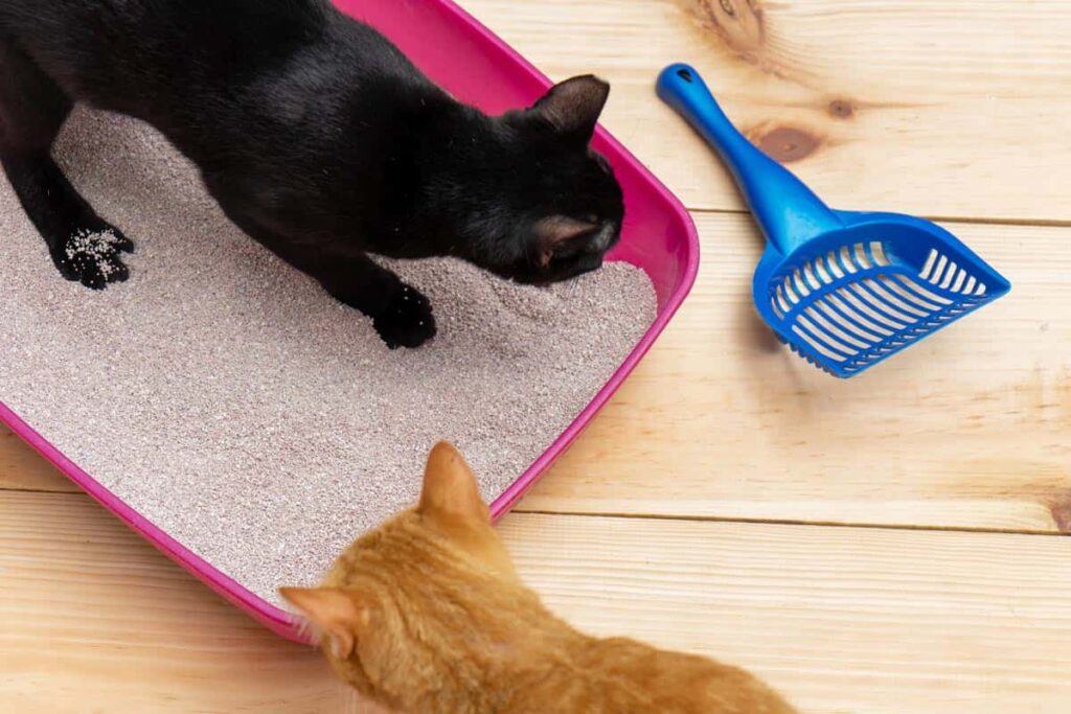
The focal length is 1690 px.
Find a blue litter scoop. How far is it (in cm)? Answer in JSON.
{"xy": [838, 257], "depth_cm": 116.0}
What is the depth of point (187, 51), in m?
0.992
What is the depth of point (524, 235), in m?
0.984
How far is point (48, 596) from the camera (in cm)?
106.5
